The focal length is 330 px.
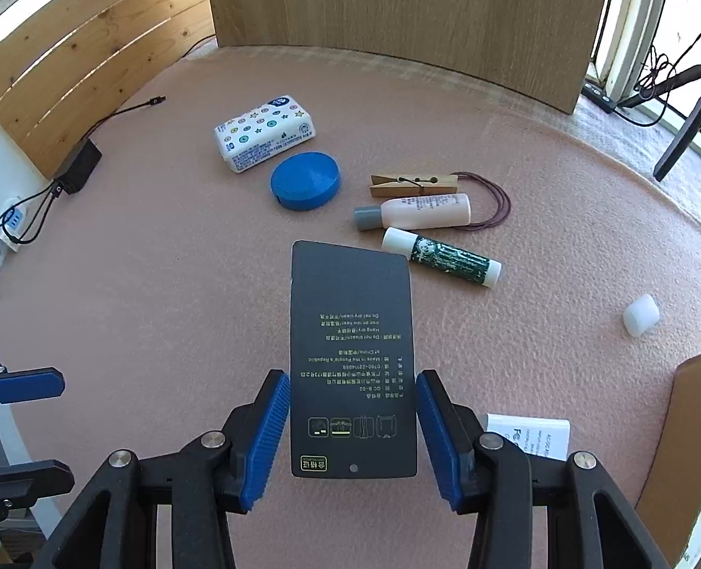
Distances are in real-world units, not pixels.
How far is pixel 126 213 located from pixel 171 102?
0.670 feet

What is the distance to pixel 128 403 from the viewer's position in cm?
17.5

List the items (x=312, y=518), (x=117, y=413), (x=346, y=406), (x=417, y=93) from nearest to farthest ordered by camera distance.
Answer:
(x=346, y=406) < (x=312, y=518) < (x=117, y=413) < (x=417, y=93)

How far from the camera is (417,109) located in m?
0.263

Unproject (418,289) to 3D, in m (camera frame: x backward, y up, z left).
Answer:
(-0.187, -0.003, -0.040)

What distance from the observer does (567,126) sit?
0.245m

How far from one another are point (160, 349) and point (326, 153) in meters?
0.192

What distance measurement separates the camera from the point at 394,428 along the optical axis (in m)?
0.113

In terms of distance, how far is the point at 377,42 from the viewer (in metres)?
0.311

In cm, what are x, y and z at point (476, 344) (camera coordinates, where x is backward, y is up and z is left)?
(-16.8, -3.3, -6.9)

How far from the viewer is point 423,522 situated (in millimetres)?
130

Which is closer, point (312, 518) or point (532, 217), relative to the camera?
point (312, 518)

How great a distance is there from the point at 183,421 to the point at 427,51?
412 mm

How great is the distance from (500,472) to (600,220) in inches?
8.79

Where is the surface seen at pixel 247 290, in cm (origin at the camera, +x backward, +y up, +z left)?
(-20.0, -0.3, 6.6)

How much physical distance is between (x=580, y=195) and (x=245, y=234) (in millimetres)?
258

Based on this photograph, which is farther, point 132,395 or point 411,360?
point 132,395

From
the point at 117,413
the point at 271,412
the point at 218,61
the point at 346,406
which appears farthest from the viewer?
the point at 218,61

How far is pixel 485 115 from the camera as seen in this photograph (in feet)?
0.826

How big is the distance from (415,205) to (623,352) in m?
0.165

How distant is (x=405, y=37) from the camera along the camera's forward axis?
11.41 inches

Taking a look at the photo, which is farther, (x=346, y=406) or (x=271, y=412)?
(x=346, y=406)

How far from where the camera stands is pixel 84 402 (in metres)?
0.178
